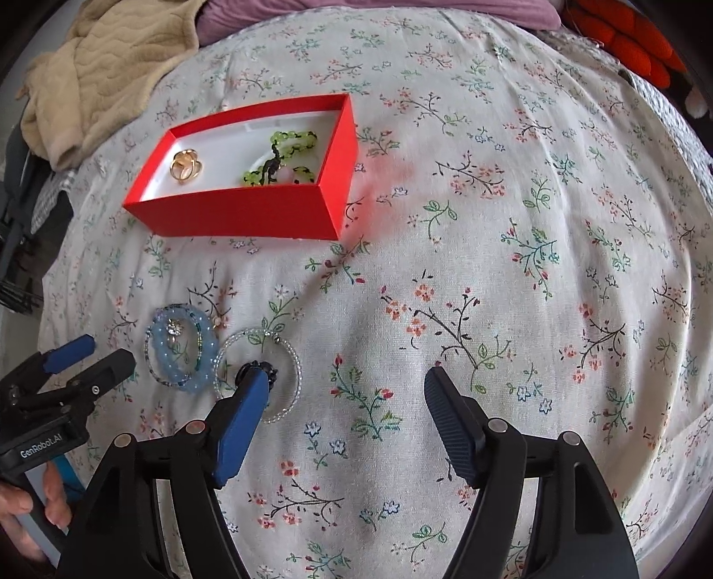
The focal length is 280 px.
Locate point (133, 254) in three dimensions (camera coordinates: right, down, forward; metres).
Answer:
(-0.214, -0.046, 0.208)

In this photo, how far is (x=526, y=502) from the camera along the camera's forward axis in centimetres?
10.4

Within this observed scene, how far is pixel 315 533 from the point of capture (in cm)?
12.3

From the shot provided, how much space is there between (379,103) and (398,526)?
1.085 ft

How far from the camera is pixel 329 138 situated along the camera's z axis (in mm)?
160

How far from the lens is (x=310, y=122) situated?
0.555ft

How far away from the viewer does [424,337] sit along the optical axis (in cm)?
15.0

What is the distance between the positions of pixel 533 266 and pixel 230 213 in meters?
0.202

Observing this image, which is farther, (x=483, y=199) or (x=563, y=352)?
(x=483, y=199)

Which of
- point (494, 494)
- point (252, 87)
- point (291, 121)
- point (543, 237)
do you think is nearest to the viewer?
point (494, 494)

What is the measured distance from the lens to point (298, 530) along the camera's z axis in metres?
0.125

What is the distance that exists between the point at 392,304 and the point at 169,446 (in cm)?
13.0

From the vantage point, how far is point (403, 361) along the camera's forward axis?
148mm

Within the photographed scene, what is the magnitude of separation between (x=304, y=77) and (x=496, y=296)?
31.3 cm

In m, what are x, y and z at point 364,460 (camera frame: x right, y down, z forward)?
(0.009, 0.089, 0.134)

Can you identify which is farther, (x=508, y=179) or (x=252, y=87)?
(x=252, y=87)

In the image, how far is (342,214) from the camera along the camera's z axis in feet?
0.597

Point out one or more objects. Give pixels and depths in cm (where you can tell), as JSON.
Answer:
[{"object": "purple pillow", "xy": [460, 6]}, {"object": "red box", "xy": [231, 216], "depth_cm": 16.7}, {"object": "clear bead bracelet", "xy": [285, 352]}, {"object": "beige blanket", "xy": [102, 66]}, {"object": "green bead bracelet", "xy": [285, 153]}]
